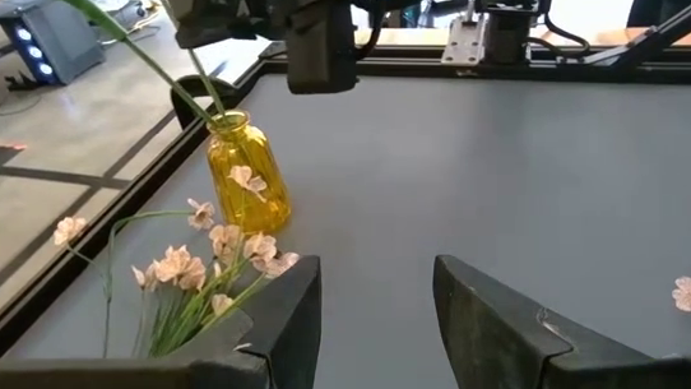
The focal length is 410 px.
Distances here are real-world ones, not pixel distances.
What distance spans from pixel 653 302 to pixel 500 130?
24.4cm

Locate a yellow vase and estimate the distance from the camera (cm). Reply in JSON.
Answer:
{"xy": [232, 148], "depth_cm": 34.6}

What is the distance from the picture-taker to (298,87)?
0.282 metres

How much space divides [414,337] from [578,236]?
172 mm

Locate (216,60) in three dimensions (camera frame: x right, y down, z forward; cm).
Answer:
(-95.4, -98.3, 303.6)

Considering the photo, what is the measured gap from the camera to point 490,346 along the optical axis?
0.241 feet

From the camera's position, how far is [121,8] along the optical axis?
3.708 m

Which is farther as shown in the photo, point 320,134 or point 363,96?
point 363,96

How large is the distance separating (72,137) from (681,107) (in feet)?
8.969

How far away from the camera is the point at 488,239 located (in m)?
0.362

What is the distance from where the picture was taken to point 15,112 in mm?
2684

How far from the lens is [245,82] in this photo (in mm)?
626

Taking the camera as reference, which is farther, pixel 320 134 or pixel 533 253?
pixel 320 134

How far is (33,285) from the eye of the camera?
0.360 m

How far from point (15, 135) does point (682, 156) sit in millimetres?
3093

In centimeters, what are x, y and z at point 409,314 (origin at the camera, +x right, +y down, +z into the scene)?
(4.9, 9.1, 31.4)

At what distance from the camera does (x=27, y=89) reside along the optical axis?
9.753ft
